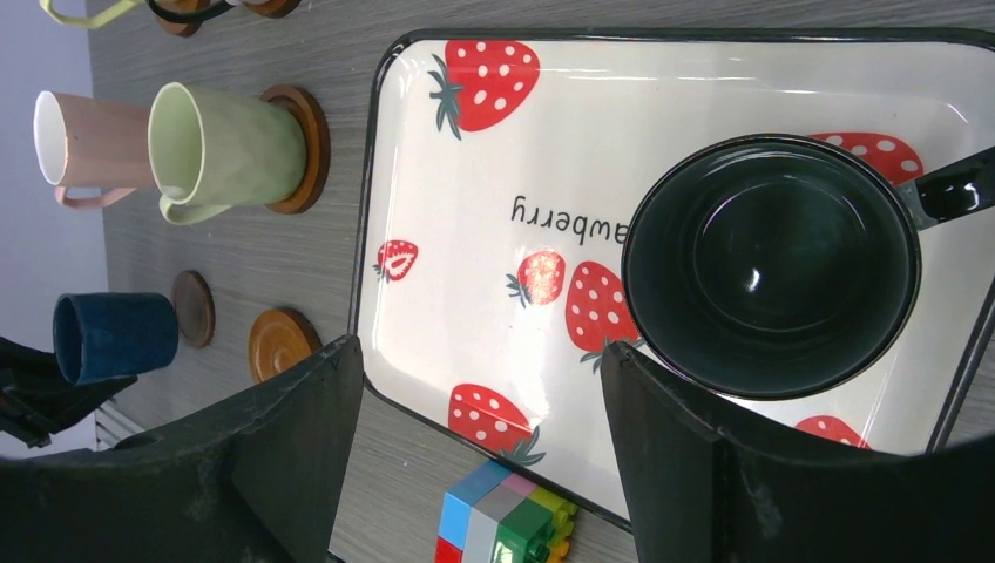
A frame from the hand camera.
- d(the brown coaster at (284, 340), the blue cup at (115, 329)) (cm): 17.8
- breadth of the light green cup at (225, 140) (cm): 8.3
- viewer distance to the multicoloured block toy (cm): 28.1
